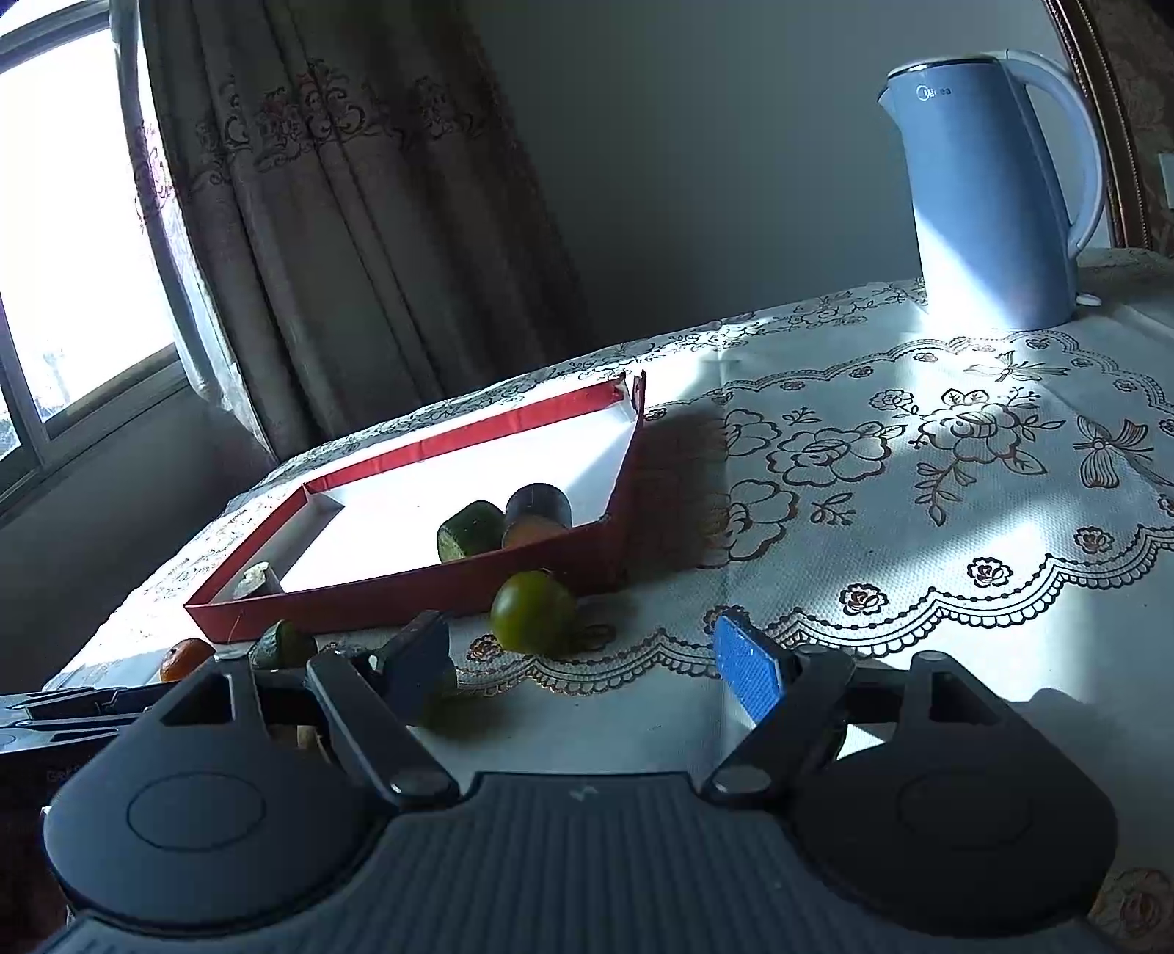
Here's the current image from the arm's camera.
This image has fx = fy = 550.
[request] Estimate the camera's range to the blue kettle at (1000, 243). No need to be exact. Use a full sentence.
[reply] Seen from the camera, the blue kettle at (1000, 243) lies at a depth of 31 centimeters.
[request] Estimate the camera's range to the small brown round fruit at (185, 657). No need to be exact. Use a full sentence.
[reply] Seen from the camera, the small brown round fruit at (185, 657) lies at a depth of 25 centimeters.
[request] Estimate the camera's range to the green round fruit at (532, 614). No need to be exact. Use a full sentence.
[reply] Seen from the camera, the green round fruit at (532, 614) lies at a depth of 21 centimeters.
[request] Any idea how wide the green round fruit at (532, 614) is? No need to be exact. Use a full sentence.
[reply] To fit around the green round fruit at (532, 614), the fingers should spread 3 centimeters.
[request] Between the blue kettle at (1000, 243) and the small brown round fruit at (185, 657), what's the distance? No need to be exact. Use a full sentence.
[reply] The segment joining the blue kettle at (1000, 243) and the small brown round fruit at (185, 657) has a length of 64 centimeters.
